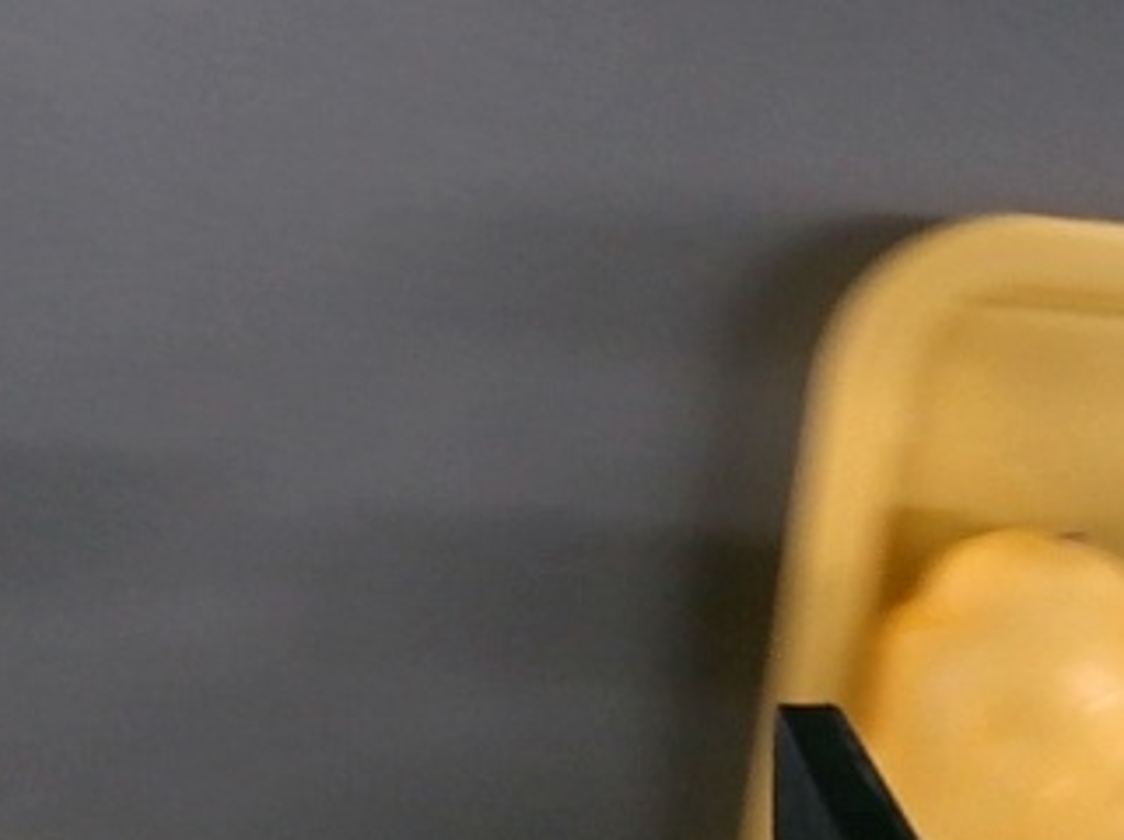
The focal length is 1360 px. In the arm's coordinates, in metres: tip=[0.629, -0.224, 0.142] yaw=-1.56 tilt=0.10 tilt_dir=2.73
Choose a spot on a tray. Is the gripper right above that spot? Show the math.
Tray: pixel (982, 341)
Going straight down, the gripper lands at: (446, 450)
Offset right in the picture ≈ 0.114 m
Offset up in the picture ≈ 0.026 m
Picture right, in the arm's axes = (cos(yaw), sin(yaw)) = (cos(-1.56), sin(-1.56)) = (0.011, -1.000)
Picture up, in the arm's axes = (-sin(yaw), cos(yaw)) = (1.000, 0.011)
Move = offset right × picture right + offset up × picture up = 0.114 × (0.011, -1.000) + 0.026 × (1.000, 0.011) = (0.027, -0.114) m
New position = tip + move = (0.629, -0.224) + (0.027, -0.114) = (0.656, -0.338) m
Length of the move = √(0.027² + (-0.114)²) = 0.117 m
Lined up (within 0.02 m)? 0.117 ≥ 0.02, so no
